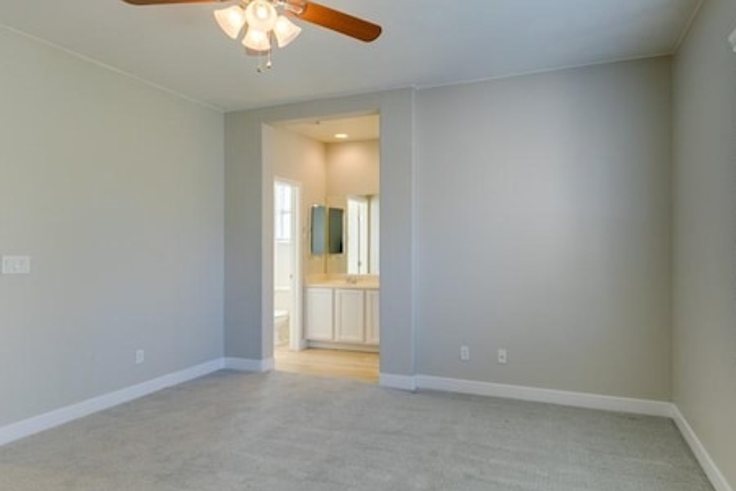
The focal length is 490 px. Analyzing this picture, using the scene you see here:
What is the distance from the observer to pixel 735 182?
7.68ft

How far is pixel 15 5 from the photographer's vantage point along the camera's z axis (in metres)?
3.02

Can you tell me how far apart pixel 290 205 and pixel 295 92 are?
1.97 metres

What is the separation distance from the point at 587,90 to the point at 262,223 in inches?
133

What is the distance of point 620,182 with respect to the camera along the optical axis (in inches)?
151

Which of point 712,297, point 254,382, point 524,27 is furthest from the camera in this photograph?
point 254,382

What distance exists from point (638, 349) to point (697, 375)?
81cm

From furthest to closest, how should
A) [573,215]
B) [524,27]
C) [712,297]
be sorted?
[573,215], [524,27], [712,297]

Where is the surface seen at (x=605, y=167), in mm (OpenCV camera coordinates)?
(1936, -630, 3892)

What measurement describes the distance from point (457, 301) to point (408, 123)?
171cm

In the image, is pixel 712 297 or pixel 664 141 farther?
pixel 664 141

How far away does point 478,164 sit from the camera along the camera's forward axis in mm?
4339

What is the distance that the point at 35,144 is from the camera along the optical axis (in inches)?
139

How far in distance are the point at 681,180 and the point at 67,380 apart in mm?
4765

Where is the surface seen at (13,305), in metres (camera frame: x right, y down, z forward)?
(-2.43, 0.41, 3.40)

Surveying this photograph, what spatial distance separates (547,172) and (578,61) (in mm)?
907

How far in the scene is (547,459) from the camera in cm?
299

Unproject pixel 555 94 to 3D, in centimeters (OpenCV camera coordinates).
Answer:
(158, -127, 404)

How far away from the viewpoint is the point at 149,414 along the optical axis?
3.85m

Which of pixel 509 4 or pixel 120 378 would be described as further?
pixel 120 378

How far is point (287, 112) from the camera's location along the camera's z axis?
16.6 ft

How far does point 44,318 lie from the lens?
3596 millimetres

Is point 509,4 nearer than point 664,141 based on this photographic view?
Yes
